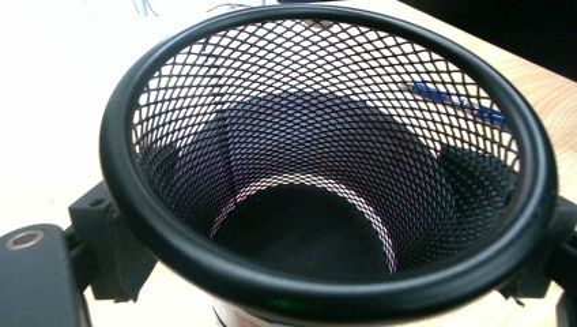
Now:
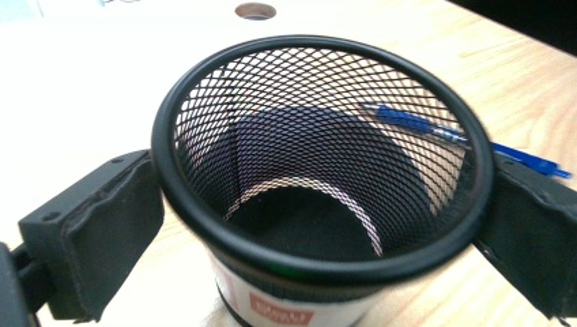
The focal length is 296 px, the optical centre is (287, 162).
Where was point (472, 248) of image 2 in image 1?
hidden
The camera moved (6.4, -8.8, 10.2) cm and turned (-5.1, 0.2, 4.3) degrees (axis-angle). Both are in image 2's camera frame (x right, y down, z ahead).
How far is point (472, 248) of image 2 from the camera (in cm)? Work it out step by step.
Match in image 1: hidden, so can't triangulate
Depth ≈ 16.5 cm
